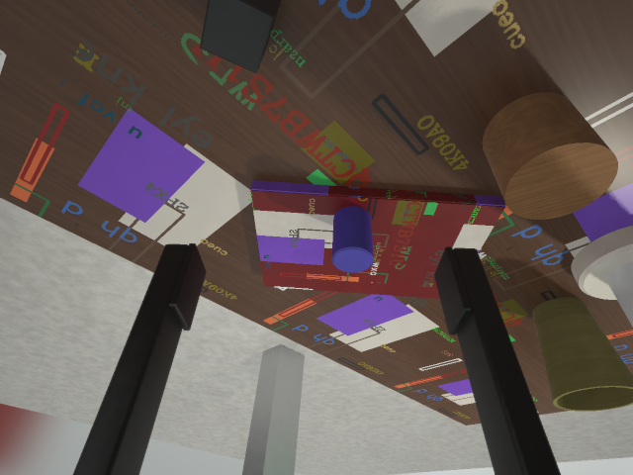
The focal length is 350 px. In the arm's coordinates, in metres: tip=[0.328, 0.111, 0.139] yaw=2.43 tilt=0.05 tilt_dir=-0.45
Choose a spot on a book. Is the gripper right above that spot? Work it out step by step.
Book: at (397, 236)
Where the gripper would land: (333, 70)
Gap right in the image ≈ 0.061 m
Gap up in the image ≈ -0.134 m
Image right, in the arm's axes = (cos(yaw), sin(yaw)) = (cos(2.43), sin(2.43)) = (-0.757, 0.653)
Image up, in the arm's axes = (-sin(yaw), cos(yaw)) = (-0.653, -0.757)
Move = gap right × image right + gap up × image up = 0.061 × (-0.757, 0.653) + (-0.134) × (-0.653, -0.757) = (0.041, 0.141) m
Target = tip + move = (0.328, 0.111) + (0.041, 0.141) = (0.369, 0.252) m
Distance to move = √(0.041² + 0.141²) = 0.147 m
Lined up (within 0.02 m)? 0.147 ≥ 0.02, so no
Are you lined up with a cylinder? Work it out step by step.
Cylinder: at (352, 239)
Where the gripper would land: (333, 70)
Gap right in the image ≈ 0.020 m
Gap up in the image ≈ -0.099 m
Image right, in the arm's axes = (cos(yaw), sin(yaw)) = (cos(2.43), sin(2.43)) = (-0.757, 0.653)
Image up, in the arm's axes = (-sin(yaw), cos(yaw)) = (-0.653, -0.757)
Move = gap right × image right + gap up × image up = 0.020 × (-0.757, 0.653) + (-0.099) × (-0.653, -0.757) = (0.050, 0.088) m
Target = tip + move = (0.328, 0.111) + (0.050, 0.088) = (0.378, 0.199) m
Distance to move = √(0.050² + 0.088²) = 0.101 m
Lined up (within 0.02 m)? 0.101 ≥ 0.02, so no
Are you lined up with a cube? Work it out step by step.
Cube: at (239, 30)
Where the gripper would land: (333, 70)
Gap right in the image ≈ -0.046 m
Gap up in the image ≈ 0.032 m
Image right, in the arm's axes = (cos(yaw), sin(yaw)) = (cos(2.43), sin(2.43)) = (-0.757, 0.653)
Image up, in the arm's axes = (-sin(yaw), cos(yaw)) = (-0.653, -0.757)
Move = gap right × image right + gap up × image up = -0.046 × (-0.757, 0.653) + 0.032 × (-0.653, -0.757) = (0.014, -0.054) m
Target = tip + move = (0.328, 0.111) + (0.014, -0.054) = (0.342, 0.057) m
Distance to move = √(0.014² + (-0.054)²) = 0.056 m
Lined up (within 0.02 m)? 0.056 ≥ 0.02, so no
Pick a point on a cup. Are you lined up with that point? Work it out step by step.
Cup: at (580, 358)
Where the gripper would land: (333, 70)
Gap right in the image ≈ 0.242 m
Gap up in the image ≈ -0.227 m
Image right, in the arm's axes = (cos(yaw), sin(yaw)) = (cos(2.43), sin(2.43)) = (-0.757, 0.653)
Image up, in the arm's axes = (-sin(yaw), cos(yaw)) = (-0.653, -0.757)
Move = gap right × image right + gap up × image up = 0.242 × (-0.757, 0.653) + (-0.227) × (-0.653, -0.757) = (-0.035, 0.330) m
Target = tip + move = (0.328, 0.111) + (-0.035, 0.330) = (0.293, 0.441) m
Distance to move = √((-0.035)² + 0.330²) = 0.332 m
Lined up (within 0.02 m)? 0.332 ≥ 0.02, so no
